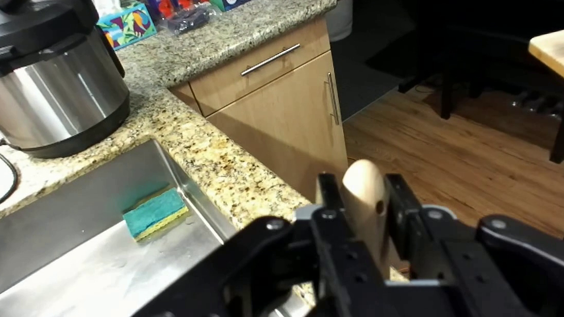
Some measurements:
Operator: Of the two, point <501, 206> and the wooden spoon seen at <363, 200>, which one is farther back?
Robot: point <501, 206>
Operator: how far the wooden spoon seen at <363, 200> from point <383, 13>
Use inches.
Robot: 120.8
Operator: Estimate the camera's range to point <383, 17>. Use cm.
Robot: 284.4
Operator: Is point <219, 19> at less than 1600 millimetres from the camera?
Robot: Yes
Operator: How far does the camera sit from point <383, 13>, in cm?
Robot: 290.4
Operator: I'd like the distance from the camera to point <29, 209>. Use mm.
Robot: 664
